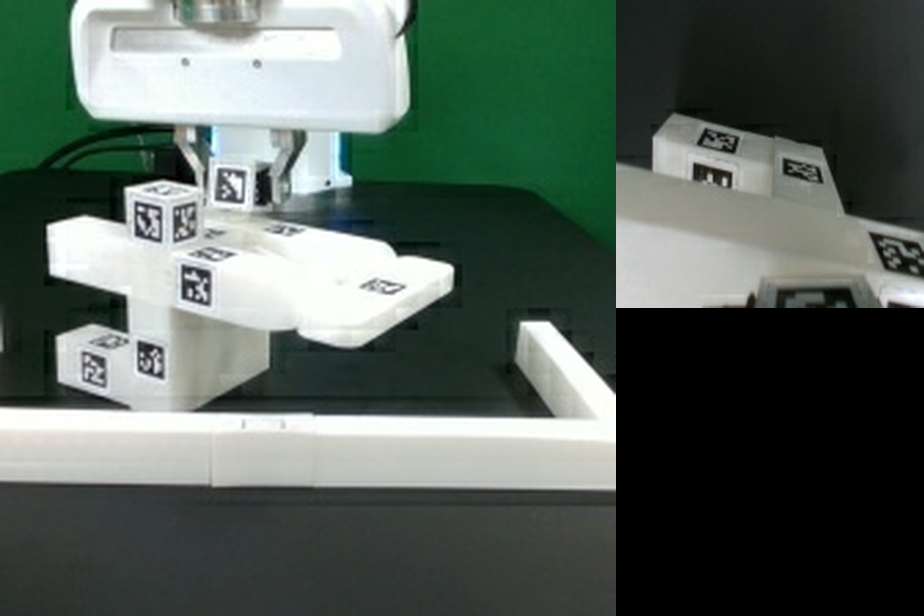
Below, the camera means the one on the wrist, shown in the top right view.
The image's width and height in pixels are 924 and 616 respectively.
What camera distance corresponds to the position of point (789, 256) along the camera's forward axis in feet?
0.296

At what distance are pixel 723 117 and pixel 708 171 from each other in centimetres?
3.5

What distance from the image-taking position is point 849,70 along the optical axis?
7.21 inches

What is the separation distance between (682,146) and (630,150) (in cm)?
5.3

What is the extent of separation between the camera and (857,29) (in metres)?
0.180

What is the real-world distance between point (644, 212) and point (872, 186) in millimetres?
141

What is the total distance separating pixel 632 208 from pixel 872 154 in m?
0.141

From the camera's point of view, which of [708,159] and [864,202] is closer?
[708,159]

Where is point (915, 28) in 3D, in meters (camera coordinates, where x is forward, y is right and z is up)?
(0.179, 0.087, 0.042)

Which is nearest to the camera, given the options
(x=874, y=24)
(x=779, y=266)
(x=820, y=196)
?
(x=779, y=266)

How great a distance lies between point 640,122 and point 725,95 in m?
0.052

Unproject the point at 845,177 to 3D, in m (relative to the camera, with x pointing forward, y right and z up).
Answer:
(0.191, 0.048, -0.008)

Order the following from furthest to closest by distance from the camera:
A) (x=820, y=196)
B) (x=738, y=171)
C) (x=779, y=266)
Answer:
(x=738, y=171) > (x=820, y=196) > (x=779, y=266)

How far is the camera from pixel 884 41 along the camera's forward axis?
180 millimetres

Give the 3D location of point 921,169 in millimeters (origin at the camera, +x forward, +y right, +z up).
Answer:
(189, 96, -6)

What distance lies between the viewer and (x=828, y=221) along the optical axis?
110 mm

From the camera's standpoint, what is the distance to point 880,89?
18.4cm

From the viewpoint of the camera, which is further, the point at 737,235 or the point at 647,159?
the point at 647,159

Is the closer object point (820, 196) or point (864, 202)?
point (820, 196)

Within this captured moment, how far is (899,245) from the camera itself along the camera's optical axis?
0.108m

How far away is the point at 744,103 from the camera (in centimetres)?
18.8

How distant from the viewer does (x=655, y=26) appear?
18.4 centimetres

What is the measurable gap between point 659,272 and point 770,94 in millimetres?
108
